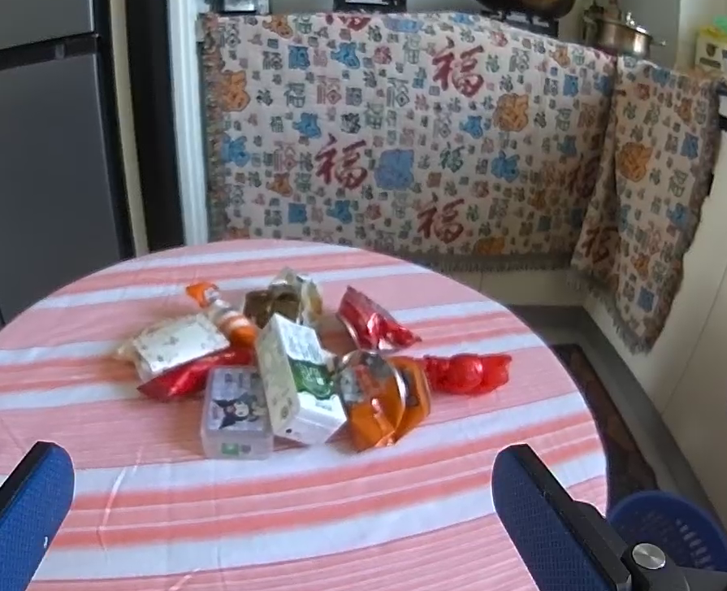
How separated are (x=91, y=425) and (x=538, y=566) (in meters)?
0.428

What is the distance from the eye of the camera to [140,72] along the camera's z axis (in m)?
0.888

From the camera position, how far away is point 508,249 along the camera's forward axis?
4.196ft

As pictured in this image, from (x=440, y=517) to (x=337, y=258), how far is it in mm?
445

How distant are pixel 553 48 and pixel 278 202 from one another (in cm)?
75.6

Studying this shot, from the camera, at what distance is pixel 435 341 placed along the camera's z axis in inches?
22.90

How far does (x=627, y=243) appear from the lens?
1.095m

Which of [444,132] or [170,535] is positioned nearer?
[170,535]

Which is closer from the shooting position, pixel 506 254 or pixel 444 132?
pixel 444 132

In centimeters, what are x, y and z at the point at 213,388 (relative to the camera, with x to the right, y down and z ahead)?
(-13.1, 8.3, 42.1)

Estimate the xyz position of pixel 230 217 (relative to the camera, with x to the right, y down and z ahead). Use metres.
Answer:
(-0.312, -0.186, 1.147)

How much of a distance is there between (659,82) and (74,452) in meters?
1.285

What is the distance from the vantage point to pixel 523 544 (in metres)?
0.094

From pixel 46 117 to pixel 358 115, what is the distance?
0.705 metres

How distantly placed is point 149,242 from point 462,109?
0.788m

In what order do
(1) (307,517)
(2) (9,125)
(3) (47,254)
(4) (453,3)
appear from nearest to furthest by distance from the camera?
(1) (307,517)
(2) (9,125)
(3) (47,254)
(4) (453,3)

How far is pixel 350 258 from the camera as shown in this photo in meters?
0.747

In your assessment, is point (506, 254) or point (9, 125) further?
point (506, 254)

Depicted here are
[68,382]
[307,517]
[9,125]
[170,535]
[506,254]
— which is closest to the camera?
[170,535]

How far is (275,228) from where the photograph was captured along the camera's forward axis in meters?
1.175

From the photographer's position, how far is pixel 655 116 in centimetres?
97.5

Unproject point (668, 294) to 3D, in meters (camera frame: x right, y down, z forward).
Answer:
(0.712, -0.005, 1.005)

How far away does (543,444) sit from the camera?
17.78 inches
